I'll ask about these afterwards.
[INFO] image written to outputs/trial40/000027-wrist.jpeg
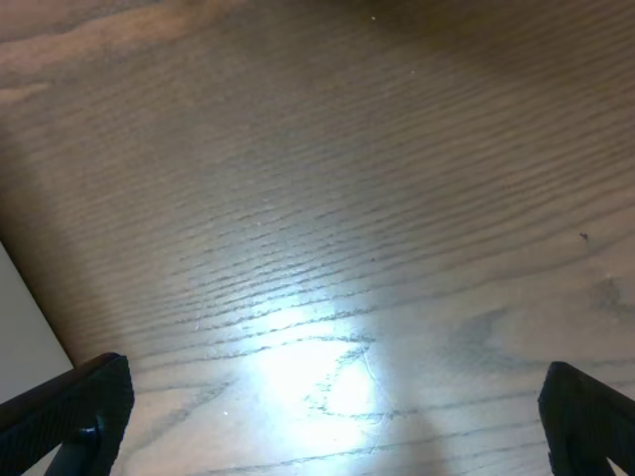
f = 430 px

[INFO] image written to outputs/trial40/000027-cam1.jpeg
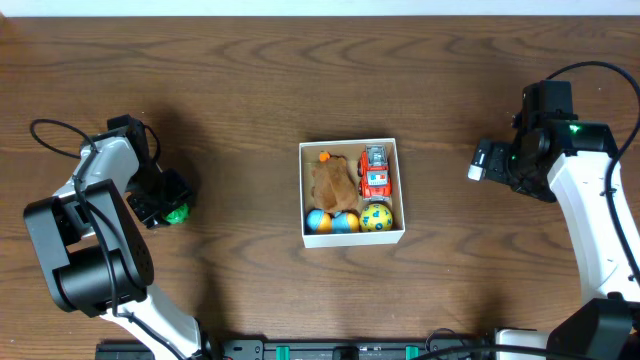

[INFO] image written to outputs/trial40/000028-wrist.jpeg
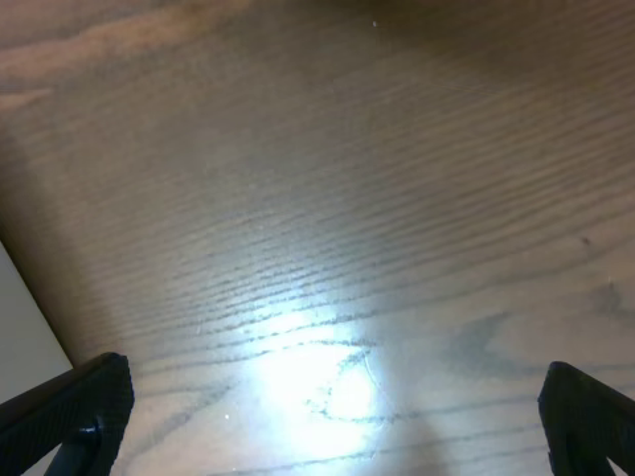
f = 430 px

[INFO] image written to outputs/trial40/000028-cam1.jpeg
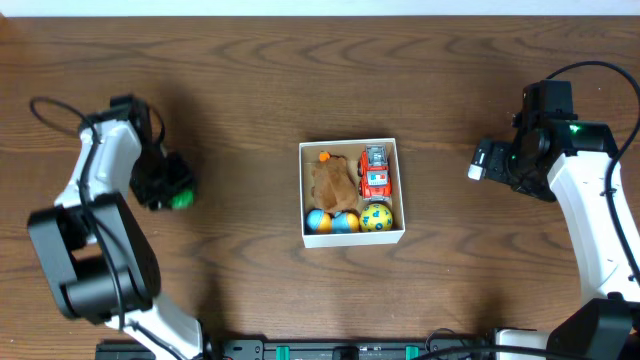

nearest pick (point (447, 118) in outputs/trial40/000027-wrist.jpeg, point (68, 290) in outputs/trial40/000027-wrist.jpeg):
Point (447, 118) in outputs/trial40/000027-wrist.jpeg
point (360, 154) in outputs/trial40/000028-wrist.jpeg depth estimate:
21.3 cm
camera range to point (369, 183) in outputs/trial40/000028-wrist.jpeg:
21.7 cm
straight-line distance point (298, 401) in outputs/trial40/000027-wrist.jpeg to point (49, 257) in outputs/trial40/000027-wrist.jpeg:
16.1 cm
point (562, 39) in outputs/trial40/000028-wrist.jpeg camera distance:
19.4 cm
